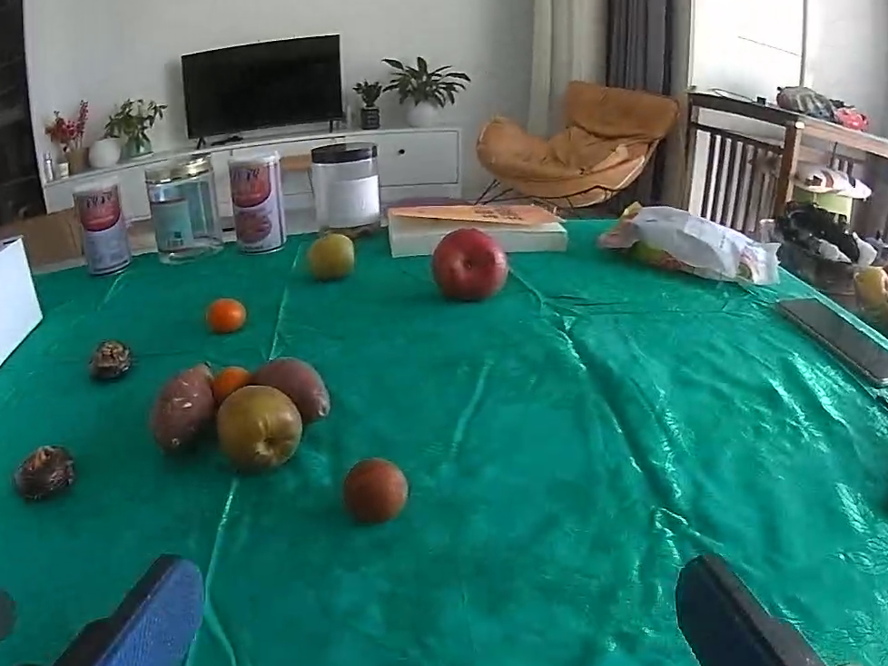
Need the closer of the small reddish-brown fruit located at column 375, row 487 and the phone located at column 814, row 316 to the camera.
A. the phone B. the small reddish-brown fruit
B
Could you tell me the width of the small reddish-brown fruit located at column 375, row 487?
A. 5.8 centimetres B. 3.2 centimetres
B
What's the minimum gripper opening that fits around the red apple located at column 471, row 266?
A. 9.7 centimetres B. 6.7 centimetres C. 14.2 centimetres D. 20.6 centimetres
B
